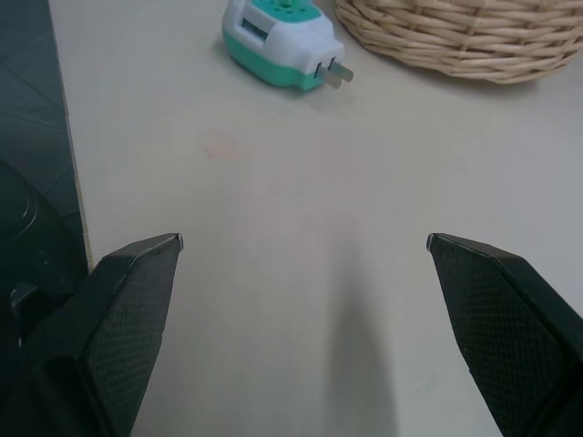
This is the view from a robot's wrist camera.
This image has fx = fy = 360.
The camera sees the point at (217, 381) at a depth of 10.4 cm.
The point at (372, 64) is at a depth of 25.1 cm.
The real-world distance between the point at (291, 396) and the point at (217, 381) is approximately 2.3 cm.
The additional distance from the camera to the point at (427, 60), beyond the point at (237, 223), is 8.7 cm.
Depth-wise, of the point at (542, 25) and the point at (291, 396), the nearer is the point at (291, 396).
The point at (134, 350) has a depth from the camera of 6.9 cm.
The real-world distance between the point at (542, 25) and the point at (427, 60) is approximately 6.9 cm.
